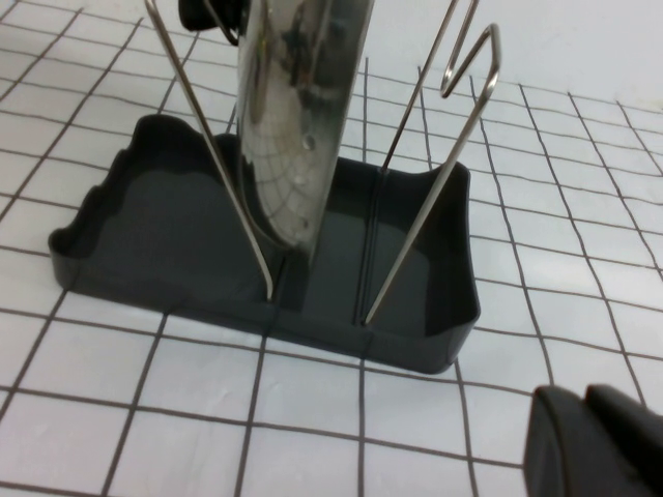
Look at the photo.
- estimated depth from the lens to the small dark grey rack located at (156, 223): 359 millimetres
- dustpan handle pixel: not in frame
